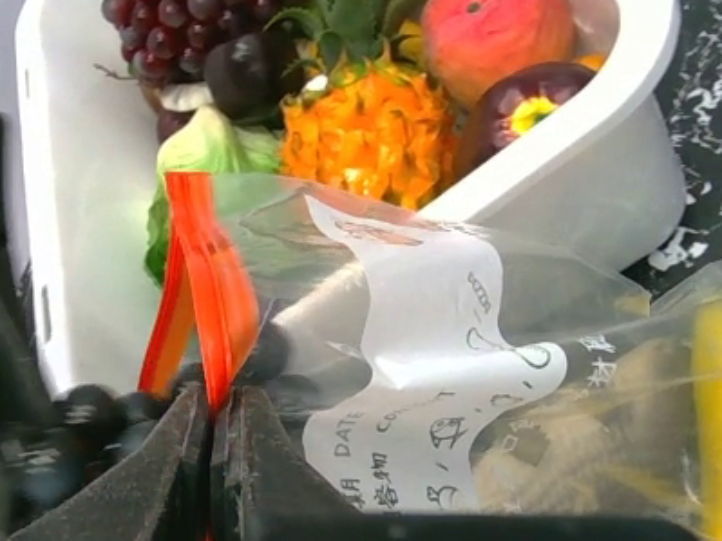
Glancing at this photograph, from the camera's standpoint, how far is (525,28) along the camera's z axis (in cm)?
39.9

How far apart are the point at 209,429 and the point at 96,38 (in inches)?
20.82

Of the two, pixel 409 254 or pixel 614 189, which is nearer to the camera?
pixel 409 254

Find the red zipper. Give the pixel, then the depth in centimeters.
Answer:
(212, 297), 14.2 centimeters

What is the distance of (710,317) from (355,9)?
0.224 m

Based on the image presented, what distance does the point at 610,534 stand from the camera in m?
0.035

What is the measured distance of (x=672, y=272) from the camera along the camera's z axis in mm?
379

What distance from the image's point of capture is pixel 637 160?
0.320 m

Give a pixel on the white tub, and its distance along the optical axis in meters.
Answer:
(596, 189), 0.313 meters

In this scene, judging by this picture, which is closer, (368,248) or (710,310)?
(368,248)

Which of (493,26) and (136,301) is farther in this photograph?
(136,301)

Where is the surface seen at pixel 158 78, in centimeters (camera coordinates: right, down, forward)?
(-14.1, -13.2, 53.5)

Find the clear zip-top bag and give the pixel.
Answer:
[578, 397]

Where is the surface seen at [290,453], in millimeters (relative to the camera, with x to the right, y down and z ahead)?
(-10, 25, 104)

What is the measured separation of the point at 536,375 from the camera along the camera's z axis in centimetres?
19.1

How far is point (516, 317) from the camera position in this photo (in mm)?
200

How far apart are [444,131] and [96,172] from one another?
0.234 m

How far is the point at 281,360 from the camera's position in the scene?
152mm

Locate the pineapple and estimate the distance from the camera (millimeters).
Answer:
[373,125], 384 millimeters

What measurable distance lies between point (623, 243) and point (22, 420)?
264 mm

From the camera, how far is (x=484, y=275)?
0.646 ft
